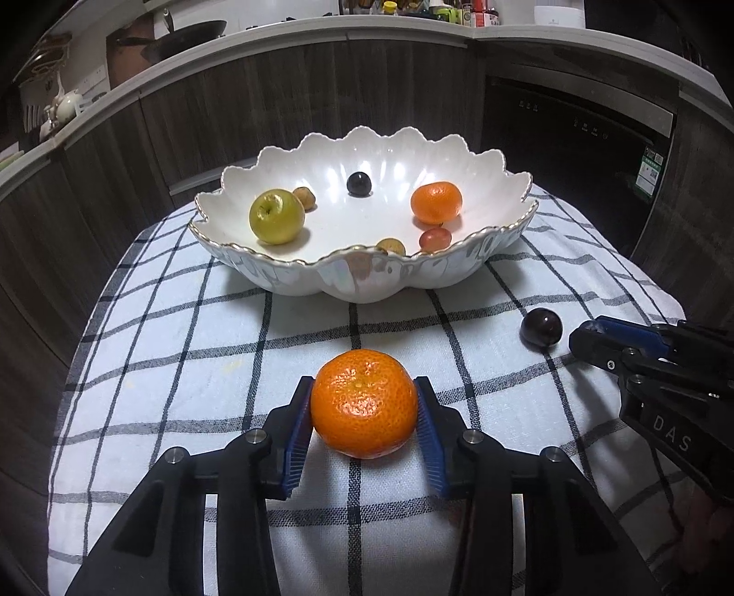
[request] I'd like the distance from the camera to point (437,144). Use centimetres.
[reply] 27.9 cm
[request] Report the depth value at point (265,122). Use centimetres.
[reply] 61.0 cm
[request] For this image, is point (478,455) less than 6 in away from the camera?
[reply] yep
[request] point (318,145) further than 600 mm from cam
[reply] nope
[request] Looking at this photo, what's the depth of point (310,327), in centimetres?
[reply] 18.3 cm
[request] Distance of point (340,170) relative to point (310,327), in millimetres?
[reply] 221 mm
